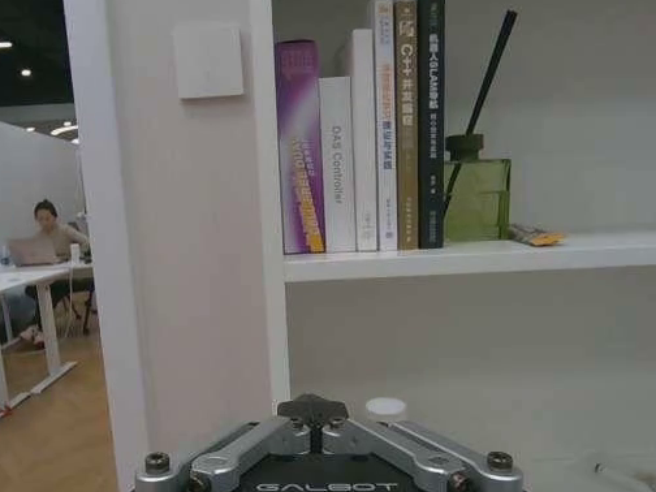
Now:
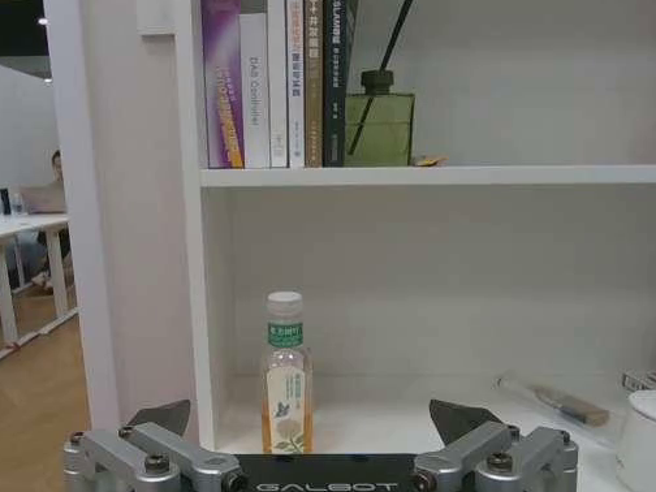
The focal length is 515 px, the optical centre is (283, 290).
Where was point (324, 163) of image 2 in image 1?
[420, 244]
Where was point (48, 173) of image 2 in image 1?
[32, 224]
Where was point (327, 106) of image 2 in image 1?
[423, 179]
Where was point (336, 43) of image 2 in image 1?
[433, 108]
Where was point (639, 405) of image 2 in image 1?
out of view
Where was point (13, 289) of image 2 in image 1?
[2, 346]
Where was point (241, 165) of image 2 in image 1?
[322, 250]
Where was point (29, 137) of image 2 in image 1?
[14, 187]
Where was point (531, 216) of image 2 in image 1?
[618, 281]
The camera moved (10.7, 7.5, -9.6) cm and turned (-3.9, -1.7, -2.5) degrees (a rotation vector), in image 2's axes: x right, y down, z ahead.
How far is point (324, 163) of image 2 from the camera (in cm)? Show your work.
In image 1: (420, 244)
Lens distortion: small
With the camera's turn undone = (420, 244) rotated by (3.9, 1.7, 2.5) degrees = (440, 214)
Parallax in x = 440 - 324 = 116 px
Pixels from centre = 440 - 283 = 157 px
Depth = (focal length · move right - pixels from centre · move ahead) / parallax = (515 · 10.7 - 157 · (-9.6)) / 116 = (5510.5 - (-1507.2)) / 116 = 7017.7 / 116 = 60.5 cm
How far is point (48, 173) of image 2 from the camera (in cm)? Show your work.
In image 1: (32, 224)
Lens distortion: small
With the camera's turn undone = (32, 224) rotated by (3.9, 1.7, 2.5) degrees = (52, 179)
Parallax in y = 179 - 173 = 6 px, too small to triangulate
Depth by eye ≈ 555.0 cm
